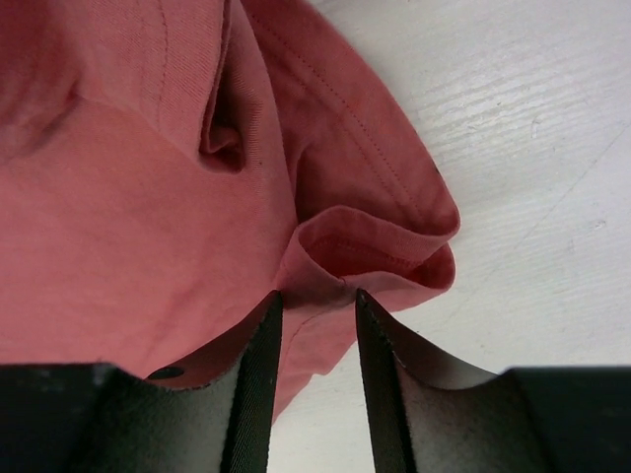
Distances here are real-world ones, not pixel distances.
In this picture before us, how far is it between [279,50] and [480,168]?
0.09 m

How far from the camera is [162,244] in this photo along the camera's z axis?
0.593ft

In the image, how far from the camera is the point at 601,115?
133mm

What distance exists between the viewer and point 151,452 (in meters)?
0.04

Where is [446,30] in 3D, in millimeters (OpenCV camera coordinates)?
(40, -69, 124)

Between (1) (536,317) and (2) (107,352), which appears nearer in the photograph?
(1) (536,317)

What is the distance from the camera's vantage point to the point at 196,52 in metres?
0.09

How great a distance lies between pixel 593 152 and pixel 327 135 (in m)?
0.10

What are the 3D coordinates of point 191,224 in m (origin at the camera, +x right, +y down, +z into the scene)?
(-0.058, -0.008, 0.171)

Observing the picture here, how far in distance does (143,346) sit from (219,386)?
0.613 feet

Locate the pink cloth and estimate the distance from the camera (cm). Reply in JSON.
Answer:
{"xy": [118, 227], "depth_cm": 17.8}

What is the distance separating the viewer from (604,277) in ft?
0.56

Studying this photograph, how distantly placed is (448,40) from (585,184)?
0.254 feet

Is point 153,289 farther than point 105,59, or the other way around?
point 153,289

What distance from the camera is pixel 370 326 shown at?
0.11 metres

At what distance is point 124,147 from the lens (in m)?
0.16

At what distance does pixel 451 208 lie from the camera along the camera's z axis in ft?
0.50

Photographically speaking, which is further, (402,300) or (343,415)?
(343,415)
